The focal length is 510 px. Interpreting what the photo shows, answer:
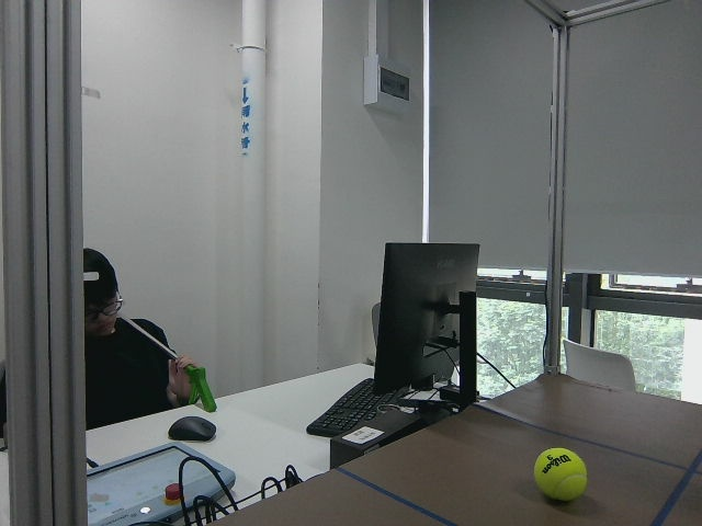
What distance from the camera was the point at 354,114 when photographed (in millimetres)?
2590

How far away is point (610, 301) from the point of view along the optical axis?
8.778ft

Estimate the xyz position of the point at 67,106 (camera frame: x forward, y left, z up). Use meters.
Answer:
(0.479, 0.267, 0.149)

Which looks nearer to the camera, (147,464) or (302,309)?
(147,464)

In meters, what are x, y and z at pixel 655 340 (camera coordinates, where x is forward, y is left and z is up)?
(2.594, -1.554, -0.385)

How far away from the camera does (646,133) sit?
7.821 feet

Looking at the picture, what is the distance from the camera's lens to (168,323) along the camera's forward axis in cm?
259.6

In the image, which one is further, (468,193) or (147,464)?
(468,193)

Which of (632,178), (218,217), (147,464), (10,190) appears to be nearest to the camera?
(10,190)

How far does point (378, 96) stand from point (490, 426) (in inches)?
81.11

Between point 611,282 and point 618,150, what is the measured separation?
700 mm

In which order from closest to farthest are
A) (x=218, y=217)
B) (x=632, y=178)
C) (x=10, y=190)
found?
1. (x=10, y=190)
2. (x=632, y=178)
3. (x=218, y=217)

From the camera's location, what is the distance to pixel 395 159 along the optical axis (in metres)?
2.84

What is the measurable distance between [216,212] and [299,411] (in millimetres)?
1692

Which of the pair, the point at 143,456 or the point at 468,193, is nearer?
the point at 143,456

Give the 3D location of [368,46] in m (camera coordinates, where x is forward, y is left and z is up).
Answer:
(2.641, -0.088, 1.135)

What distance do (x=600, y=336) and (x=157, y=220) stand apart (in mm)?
2399

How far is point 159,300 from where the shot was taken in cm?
255.8

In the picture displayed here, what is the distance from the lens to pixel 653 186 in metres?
2.37

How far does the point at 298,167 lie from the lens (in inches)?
98.73

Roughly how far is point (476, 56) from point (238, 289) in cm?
185.6

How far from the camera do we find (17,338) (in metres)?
0.46

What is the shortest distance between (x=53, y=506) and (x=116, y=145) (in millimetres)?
2209
